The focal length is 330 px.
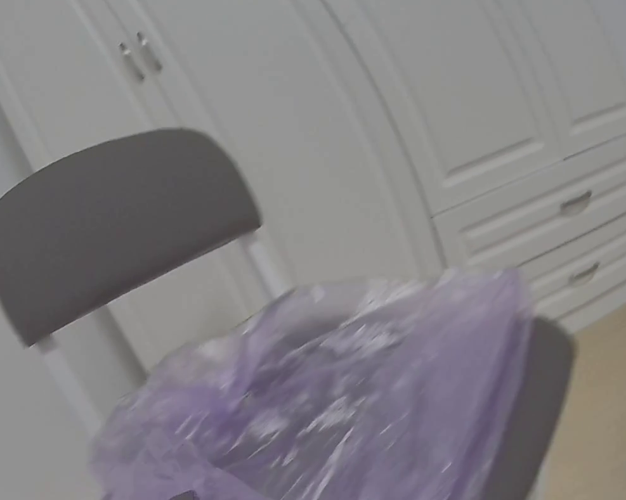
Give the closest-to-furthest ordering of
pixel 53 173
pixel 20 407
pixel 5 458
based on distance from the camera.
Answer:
pixel 53 173
pixel 5 458
pixel 20 407

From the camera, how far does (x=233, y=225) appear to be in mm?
479

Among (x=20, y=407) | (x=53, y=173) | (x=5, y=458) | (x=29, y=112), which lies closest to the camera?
(x=53, y=173)

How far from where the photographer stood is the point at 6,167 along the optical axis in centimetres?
75.0

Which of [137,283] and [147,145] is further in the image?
[147,145]

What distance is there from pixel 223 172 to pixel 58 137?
0.53 m

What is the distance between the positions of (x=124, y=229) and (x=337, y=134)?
0.50m

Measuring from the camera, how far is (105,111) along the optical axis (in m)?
0.66

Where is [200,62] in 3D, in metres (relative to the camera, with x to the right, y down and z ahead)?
(-0.211, -0.420, 0.667)

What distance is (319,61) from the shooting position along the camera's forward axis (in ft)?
2.27

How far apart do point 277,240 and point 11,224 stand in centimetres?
53.0

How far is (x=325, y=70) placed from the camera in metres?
0.70

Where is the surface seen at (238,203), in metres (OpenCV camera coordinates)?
(-0.106, -0.072, 0.489)

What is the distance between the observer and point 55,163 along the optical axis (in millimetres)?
344

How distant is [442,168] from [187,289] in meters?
0.64

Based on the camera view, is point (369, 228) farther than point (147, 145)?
Yes

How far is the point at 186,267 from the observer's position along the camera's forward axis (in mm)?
730

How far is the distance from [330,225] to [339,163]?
0.429ft

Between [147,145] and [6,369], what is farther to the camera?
[6,369]

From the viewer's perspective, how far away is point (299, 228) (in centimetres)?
74.2

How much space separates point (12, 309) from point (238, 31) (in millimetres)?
698

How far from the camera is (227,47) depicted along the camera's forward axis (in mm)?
669

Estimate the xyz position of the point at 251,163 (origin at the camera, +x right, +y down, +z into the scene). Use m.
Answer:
(-0.124, -0.188, 0.713)
